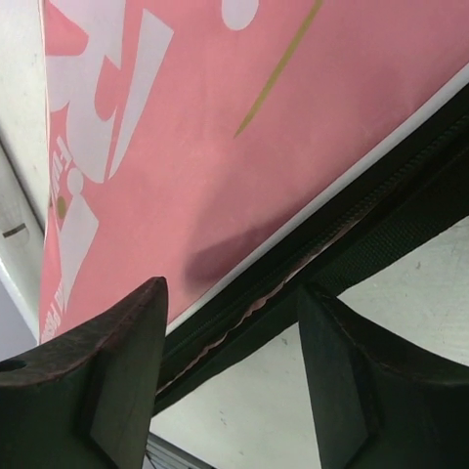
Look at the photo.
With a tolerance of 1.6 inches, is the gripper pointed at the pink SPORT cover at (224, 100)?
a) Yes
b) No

a

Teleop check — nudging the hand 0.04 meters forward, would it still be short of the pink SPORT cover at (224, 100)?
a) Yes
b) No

a

